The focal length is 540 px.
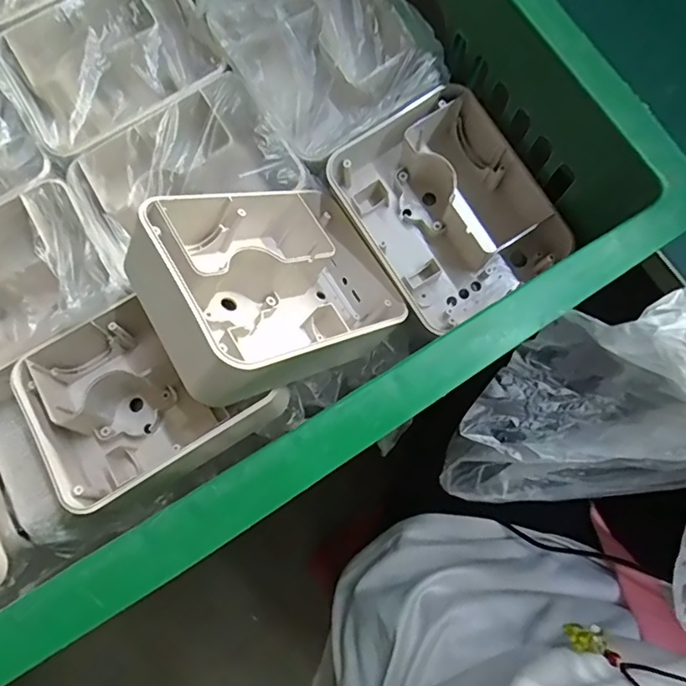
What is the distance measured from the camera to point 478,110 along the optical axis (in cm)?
31.0

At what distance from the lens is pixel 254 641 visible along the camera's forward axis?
94.7cm

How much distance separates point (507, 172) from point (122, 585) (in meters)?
0.287

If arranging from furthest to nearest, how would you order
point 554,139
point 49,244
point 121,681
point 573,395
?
point 121,681 > point 49,244 > point 554,139 > point 573,395

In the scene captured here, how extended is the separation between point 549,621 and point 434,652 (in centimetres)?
7.6

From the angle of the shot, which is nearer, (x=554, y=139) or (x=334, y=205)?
(x=554, y=139)

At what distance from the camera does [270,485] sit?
0.207 m

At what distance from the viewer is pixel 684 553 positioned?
0.223 meters

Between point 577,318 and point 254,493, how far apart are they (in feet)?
0.479

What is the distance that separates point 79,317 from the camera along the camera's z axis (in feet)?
0.971

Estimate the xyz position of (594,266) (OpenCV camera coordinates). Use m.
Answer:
(0.106, -0.032, 0.226)

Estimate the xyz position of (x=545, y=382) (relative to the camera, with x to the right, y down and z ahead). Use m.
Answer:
(0.090, 0.018, 0.239)

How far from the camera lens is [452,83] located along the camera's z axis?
1.022 feet

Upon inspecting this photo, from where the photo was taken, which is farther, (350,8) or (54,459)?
(350,8)

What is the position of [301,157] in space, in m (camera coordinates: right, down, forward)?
(-0.025, -0.112, 0.323)

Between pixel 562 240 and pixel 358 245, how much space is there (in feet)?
0.387

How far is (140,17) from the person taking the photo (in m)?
0.338

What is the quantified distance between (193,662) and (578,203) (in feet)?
3.225

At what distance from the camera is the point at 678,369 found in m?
0.180

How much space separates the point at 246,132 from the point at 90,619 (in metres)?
0.263

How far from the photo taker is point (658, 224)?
227 millimetres

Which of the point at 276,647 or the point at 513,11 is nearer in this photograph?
the point at 513,11

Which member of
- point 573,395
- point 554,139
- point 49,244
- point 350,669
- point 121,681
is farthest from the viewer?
point 121,681
